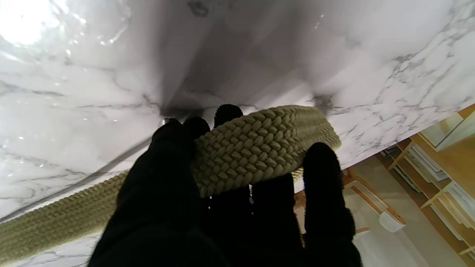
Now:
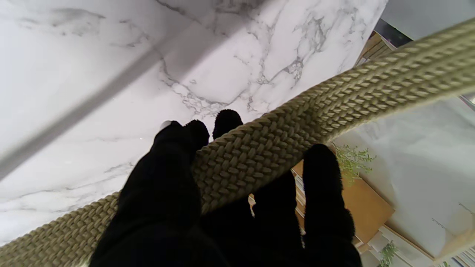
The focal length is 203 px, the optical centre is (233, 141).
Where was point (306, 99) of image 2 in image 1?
moved
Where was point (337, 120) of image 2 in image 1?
moved
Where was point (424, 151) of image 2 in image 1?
out of view
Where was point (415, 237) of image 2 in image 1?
out of view
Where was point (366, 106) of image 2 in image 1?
moved
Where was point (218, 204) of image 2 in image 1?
moved
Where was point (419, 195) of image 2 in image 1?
out of view
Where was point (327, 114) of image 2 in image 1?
moved
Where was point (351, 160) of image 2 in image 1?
out of view
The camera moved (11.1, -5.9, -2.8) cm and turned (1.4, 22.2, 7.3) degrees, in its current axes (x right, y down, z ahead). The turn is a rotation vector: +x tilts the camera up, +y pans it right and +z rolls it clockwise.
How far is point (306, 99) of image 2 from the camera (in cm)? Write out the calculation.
Match in image 1: it moved, so can't triangulate
Estimated depth ≈ 11.1 cm
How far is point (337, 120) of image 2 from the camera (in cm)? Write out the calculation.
Match in image 1: it moved, so can't triangulate
Estimated depth ≈ 10.8 cm
